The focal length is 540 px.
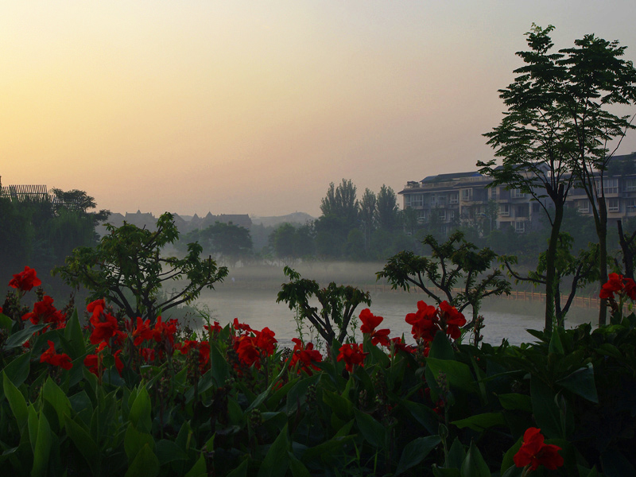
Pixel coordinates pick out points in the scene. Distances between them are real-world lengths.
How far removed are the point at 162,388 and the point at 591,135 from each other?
16606 millimetres

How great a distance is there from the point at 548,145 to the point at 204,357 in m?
15.3

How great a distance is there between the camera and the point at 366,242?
77.8 m

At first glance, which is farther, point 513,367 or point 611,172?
point 611,172

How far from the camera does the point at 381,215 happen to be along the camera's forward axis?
7758cm

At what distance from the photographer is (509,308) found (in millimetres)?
48780

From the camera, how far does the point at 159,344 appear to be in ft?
9.25

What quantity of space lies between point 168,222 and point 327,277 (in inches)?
2398

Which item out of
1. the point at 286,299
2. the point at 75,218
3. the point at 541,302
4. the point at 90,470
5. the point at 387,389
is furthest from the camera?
the point at 541,302

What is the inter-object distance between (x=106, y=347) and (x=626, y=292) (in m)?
3.06

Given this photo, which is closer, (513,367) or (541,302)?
(513,367)

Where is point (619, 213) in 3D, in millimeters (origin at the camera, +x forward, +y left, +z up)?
(66333, -36962, 3061)

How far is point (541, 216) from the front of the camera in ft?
220

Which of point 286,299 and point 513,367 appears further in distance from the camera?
point 286,299

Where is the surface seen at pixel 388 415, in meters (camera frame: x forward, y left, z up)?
(2.07, -0.27, -0.68)

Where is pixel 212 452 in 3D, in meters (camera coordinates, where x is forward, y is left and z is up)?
(1.66, 0.33, -0.66)

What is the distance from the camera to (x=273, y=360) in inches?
142

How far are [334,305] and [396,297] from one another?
50301mm

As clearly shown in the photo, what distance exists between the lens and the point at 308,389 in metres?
2.05

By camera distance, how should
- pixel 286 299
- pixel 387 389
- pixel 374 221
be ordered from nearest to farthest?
pixel 387 389 → pixel 286 299 → pixel 374 221

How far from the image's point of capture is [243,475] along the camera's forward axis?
174cm

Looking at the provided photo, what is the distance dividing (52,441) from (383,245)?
7003 centimetres

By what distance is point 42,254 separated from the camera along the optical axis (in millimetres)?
36801
